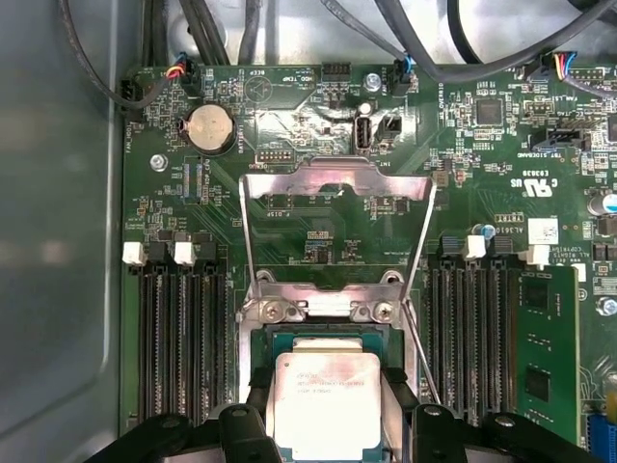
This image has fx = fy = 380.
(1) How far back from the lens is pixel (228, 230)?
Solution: Roughly 0.167 meters.
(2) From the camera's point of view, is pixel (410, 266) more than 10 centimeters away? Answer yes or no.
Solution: yes
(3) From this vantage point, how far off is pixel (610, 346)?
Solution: The camera is 0.163 meters from pixel (610, 346).
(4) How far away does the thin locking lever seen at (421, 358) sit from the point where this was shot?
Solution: Close to 0.162 meters.
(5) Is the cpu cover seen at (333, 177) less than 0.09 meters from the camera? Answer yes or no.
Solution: no
